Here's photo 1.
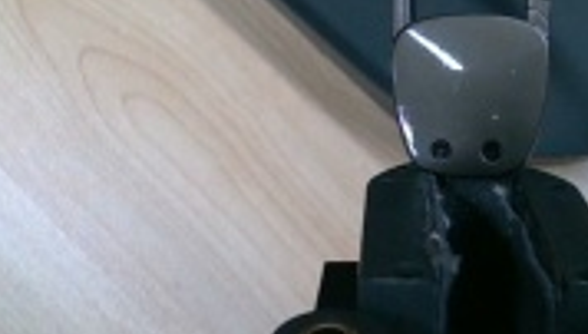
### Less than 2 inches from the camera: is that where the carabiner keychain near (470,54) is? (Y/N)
N

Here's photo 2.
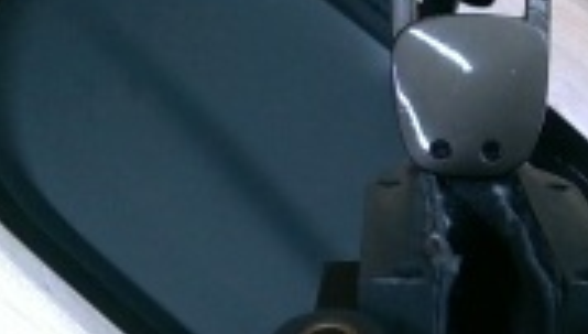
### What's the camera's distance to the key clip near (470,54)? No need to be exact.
4 inches, roughly.

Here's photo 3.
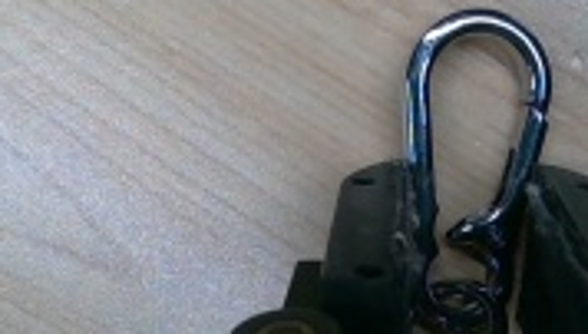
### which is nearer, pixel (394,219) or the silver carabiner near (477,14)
Pretty sure it's pixel (394,219).

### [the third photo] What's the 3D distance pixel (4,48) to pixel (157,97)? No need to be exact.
Roughly 1 inch in a straight line.

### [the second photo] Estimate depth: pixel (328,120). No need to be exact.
I'd say 11 inches.

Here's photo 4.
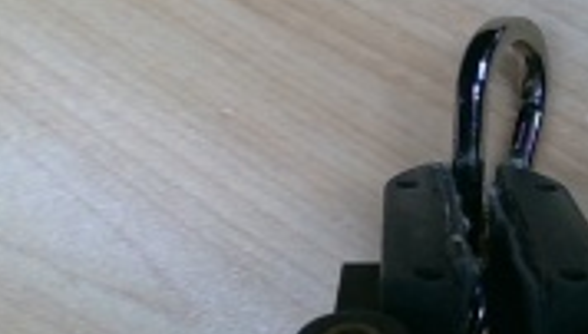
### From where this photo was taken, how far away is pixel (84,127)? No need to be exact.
The camera is 5 inches from pixel (84,127).

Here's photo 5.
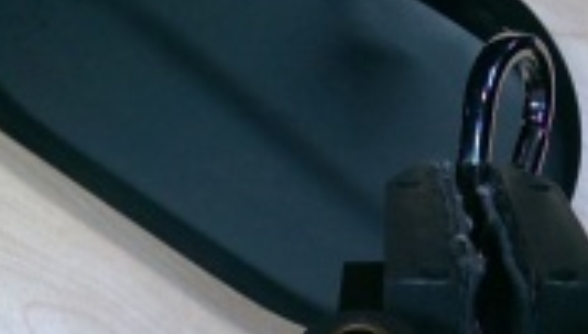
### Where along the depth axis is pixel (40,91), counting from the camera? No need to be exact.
Looks like 13 inches.

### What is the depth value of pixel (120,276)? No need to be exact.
Close to 12 inches.

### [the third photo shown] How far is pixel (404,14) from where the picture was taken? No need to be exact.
It's roughly 4 inches from the lens.

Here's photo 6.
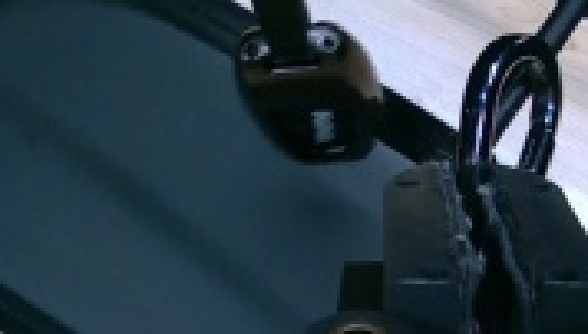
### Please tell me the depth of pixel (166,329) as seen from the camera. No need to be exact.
About 12 inches.

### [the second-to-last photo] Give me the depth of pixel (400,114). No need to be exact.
It's about 12 inches away.

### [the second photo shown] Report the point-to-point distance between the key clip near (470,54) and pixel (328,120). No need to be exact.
approx 8 inches

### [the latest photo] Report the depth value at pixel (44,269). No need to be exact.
That's 12 inches.

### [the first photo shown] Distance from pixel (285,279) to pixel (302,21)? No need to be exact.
They're about 3 inches apart.

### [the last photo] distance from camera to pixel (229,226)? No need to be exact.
12 inches from the camera.

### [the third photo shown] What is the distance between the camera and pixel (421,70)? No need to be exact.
Somewhere near 4 inches.

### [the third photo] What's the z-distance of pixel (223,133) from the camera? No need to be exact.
Looks like 4 inches.

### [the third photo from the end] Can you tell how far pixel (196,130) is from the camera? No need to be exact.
Approximately 5 inches.

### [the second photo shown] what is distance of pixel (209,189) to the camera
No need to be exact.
11 inches from the camera.

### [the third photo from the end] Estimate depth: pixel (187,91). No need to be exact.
5 inches or so.

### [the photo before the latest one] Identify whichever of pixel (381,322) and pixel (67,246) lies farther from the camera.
Pixel (67,246) is further.

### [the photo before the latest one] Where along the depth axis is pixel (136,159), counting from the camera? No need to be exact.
The depth is 12 inches.

